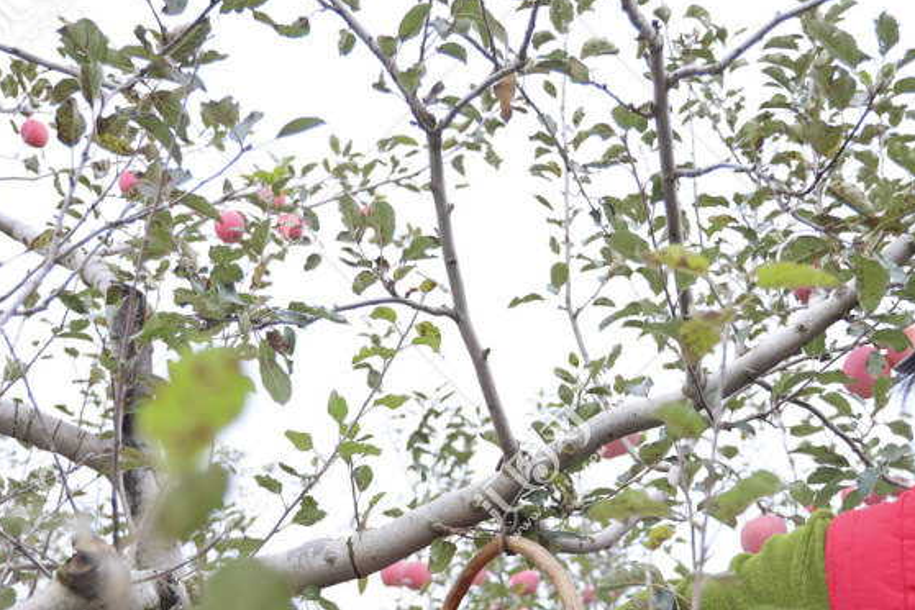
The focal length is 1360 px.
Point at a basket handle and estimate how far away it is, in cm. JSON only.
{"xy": [546, 571], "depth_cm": 149.0}
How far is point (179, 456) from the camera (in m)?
0.510
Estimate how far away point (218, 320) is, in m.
1.810
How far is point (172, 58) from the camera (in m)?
1.778
